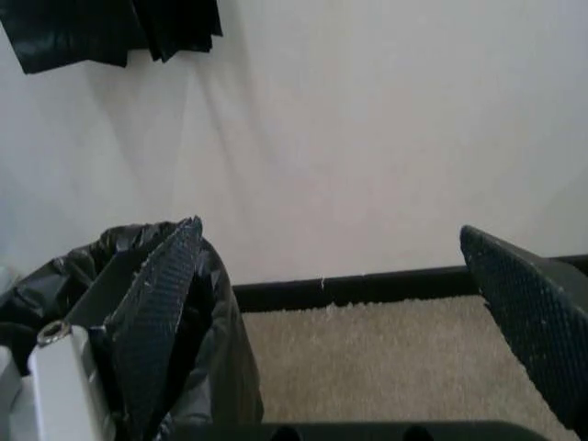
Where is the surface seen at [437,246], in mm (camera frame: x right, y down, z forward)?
(276, 33, 546)

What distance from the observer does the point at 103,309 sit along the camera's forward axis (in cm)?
7.0

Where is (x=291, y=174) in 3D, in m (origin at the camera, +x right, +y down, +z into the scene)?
(0.006, -0.063, 0.512)

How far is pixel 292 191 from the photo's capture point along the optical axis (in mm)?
525

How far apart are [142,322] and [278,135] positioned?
0.428 meters

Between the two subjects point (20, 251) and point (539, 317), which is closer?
point (539, 317)

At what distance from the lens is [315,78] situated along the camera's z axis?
44.8 cm

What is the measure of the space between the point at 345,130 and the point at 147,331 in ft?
1.432

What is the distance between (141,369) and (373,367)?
0.498m

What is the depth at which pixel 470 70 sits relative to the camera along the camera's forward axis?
426mm

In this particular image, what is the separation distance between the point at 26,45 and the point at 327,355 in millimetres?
551

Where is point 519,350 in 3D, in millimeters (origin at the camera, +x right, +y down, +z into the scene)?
(74, 31, 94)

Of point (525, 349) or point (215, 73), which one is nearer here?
point (525, 349)

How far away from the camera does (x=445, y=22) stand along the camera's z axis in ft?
1.329

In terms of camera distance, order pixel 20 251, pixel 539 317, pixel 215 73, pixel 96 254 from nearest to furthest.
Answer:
pixel 539 317, pixel 96 254, pixel 215 73, pixel 20 251

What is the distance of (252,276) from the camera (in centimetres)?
60.7

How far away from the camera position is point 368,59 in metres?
0.431

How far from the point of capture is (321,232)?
1.814 feet

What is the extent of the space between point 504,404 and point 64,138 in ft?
2.575

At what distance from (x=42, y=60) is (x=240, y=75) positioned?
251 millimetres

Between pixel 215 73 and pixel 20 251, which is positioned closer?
pixel 215 73

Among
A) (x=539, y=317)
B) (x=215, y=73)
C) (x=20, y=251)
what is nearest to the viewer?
(x=539, y=317)

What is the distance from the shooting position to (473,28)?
1.327 ft
